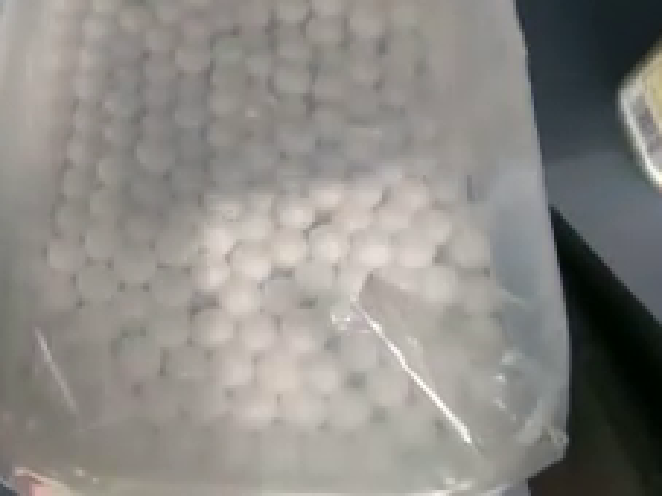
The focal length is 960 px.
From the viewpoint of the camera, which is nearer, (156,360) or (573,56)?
(156,360)

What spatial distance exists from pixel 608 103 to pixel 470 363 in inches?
12.59

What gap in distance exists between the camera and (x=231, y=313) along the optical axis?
0.098 metres

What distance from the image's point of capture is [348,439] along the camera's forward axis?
95 millimetres

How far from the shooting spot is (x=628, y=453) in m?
0.095

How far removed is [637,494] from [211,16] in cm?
7.0

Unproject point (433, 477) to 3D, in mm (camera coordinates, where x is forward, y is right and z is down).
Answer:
(94, 9, 22)

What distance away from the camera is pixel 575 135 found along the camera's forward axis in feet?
1.283

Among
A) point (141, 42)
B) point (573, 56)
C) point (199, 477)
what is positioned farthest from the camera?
point (573, 56)

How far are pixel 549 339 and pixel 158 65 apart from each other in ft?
0.175

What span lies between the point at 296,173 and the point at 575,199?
290 millimetres

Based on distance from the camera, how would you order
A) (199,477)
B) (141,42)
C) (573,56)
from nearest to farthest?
(199,477)
(141,42)
(573,56)

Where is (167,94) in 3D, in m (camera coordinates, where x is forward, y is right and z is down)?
(0.110, -0.019, -0.018)

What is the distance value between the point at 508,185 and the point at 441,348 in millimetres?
23

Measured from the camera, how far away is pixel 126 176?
4.07 inches

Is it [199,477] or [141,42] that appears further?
[141,42]

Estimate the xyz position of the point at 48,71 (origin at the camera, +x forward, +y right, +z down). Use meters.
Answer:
(0.110, -0.034, -0.021)

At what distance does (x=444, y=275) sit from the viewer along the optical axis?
4.12 inches

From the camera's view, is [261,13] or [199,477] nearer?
[199,477]

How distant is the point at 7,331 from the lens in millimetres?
94

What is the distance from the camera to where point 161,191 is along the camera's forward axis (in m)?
0.103

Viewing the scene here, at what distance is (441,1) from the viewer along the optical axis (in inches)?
4.90
